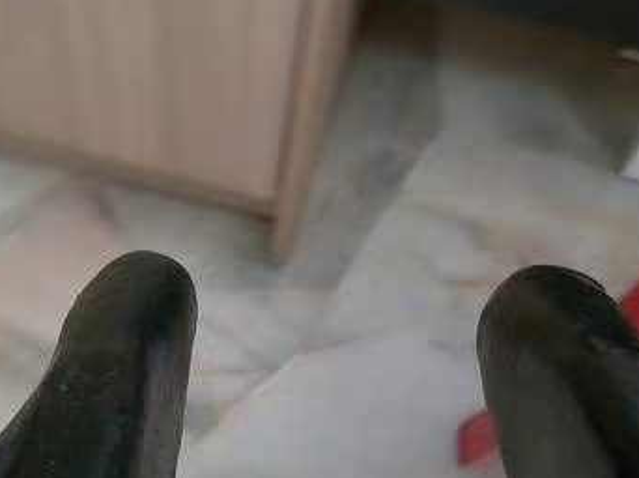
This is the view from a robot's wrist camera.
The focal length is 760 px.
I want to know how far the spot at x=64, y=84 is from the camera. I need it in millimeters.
about 648 millimeters
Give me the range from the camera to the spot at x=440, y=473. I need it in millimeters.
about 664 millimeters
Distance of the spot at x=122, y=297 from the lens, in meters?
about 0.090 meters
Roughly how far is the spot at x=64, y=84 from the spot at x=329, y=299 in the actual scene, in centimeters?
about 32.2 centimeters
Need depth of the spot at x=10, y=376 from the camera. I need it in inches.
about 26.1 inches
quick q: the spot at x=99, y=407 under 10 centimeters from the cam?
yes
